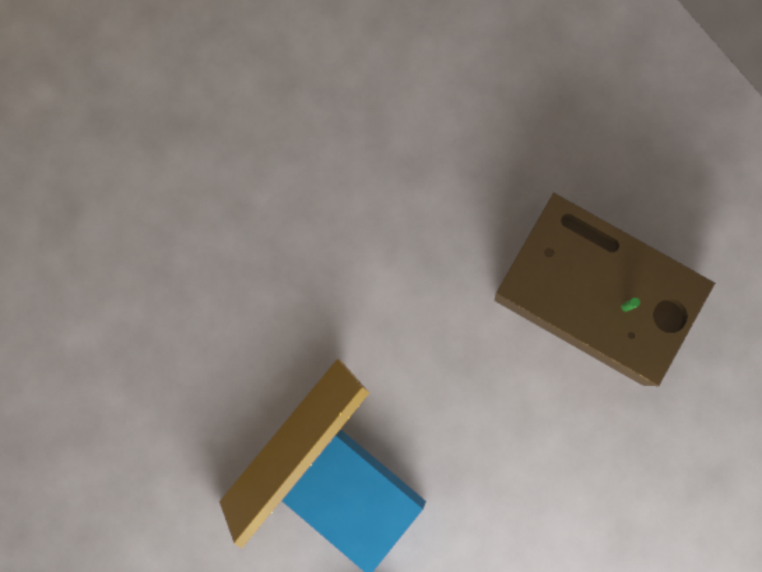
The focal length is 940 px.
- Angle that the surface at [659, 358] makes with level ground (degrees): 0 degrees
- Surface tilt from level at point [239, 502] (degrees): 58 degrees
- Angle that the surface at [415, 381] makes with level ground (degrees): 0 degrees
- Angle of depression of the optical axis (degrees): 82 degrees
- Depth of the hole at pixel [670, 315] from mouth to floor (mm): 19 mm
